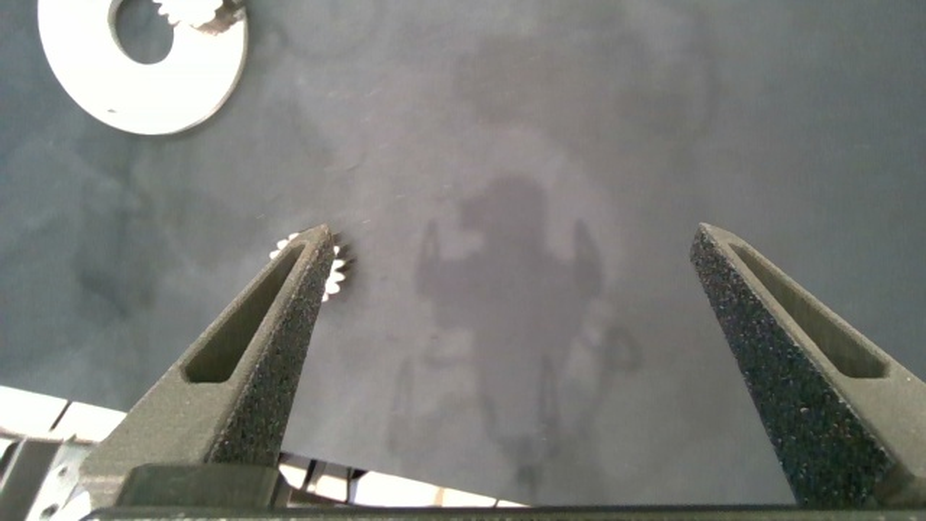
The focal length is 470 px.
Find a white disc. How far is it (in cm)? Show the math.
Location: (162, 96)
Opposite edges: (46, 54), (236, 83)
Size in the image = sqrt((236 - 46)^2 + (83 - 54)^2) = 192 px
Real size: about 13.4 cm
Distance from the camera = focal length * real size / size in the image = 470 * 13.4 / 192 = 32.8 cm
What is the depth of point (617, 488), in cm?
36.7
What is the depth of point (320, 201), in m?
0.339
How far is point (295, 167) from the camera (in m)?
0.336
